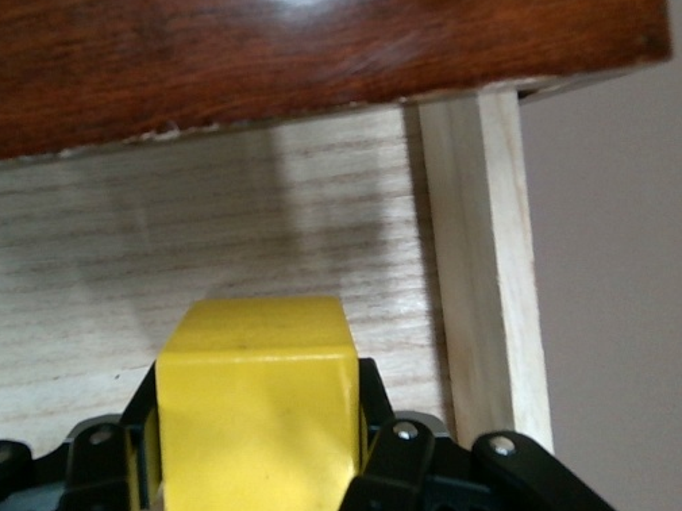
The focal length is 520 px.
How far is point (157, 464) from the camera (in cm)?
13.0
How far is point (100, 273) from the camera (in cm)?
17.2
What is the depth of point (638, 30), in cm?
9.0
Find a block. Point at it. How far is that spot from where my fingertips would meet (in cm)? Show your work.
Where the fingertips would meet: pixel (264, 383), depth: about 16.4 cm
Block: pixel (258, 373), depth: about 12.7 cm
Forward = object depth - fingertip depth = 12.7 - 16.4 = -3.7 cm
Right of the fingertips: about 0.1 cm
Down from the fingertips: about -1.6 cm
Total distance = sqrt(forward^2 + right^2 + down^2) = sqrt((-3.7)^2 + 0.1^2 + (-1.6)^2) = 4.0 cm
